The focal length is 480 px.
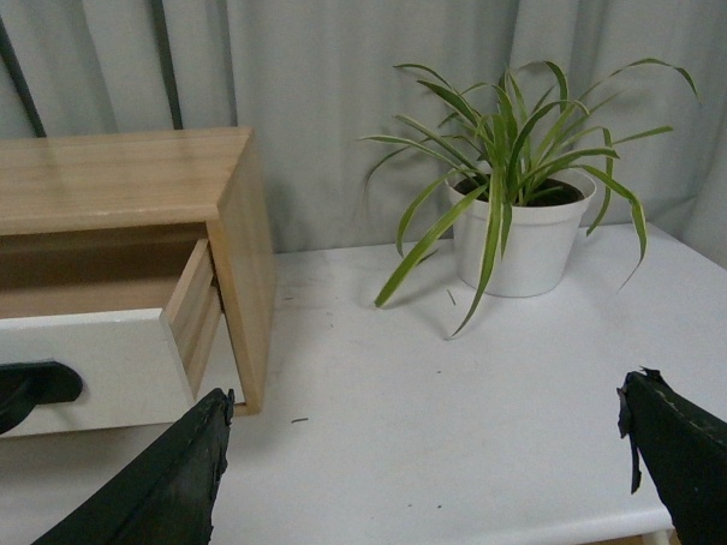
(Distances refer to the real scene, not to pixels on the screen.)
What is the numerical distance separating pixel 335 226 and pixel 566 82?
1.181 ft

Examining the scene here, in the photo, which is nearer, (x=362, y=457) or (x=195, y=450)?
(x=195, y=450)

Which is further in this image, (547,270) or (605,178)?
(547,270)

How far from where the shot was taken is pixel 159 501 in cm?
7.2

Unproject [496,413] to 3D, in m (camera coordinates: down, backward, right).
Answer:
(0.131, -0.440, 0.124)

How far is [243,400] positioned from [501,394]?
24.6 centimetres

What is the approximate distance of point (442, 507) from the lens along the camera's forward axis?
36.0cm

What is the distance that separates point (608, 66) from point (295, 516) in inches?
24.99

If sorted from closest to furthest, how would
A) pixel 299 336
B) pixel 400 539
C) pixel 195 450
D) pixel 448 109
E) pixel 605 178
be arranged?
pixel 195 450 → pixel 400 539 → pixel 605 178 → pixel 299 336 → pixel 448 109

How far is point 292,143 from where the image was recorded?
63.9 cm

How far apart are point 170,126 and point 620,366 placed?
595 millimetres

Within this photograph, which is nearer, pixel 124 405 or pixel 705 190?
pixel 124 405

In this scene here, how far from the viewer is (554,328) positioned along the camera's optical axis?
1.806 feet

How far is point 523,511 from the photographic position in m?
0.353

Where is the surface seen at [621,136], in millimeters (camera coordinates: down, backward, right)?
(-190, -664, 360)

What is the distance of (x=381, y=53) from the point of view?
0.594 m

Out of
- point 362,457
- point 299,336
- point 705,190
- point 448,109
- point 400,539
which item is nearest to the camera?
point 400,539

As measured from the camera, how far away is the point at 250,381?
42.8cm

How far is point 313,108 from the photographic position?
24.35 inches

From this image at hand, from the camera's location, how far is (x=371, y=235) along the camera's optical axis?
73.2 cm

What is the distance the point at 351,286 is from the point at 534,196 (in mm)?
260

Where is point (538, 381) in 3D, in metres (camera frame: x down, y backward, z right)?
(0.110, -0.477, 0.176)

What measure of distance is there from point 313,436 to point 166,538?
1.204 feet
